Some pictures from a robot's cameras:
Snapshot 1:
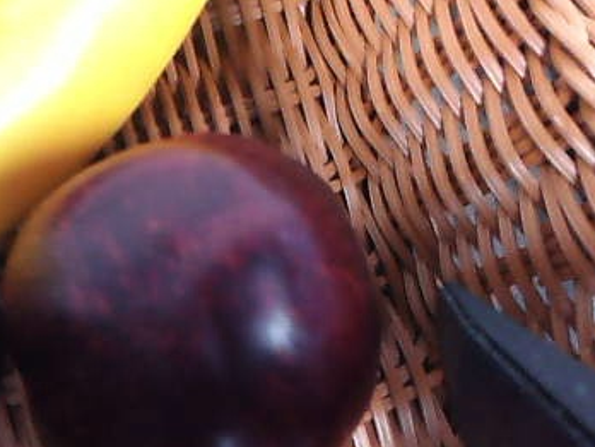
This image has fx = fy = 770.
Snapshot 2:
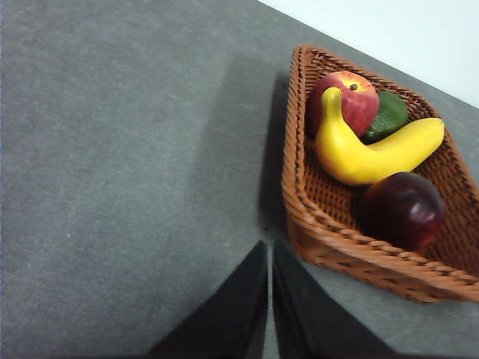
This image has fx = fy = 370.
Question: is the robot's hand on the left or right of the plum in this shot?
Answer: left

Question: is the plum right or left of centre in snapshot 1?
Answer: left

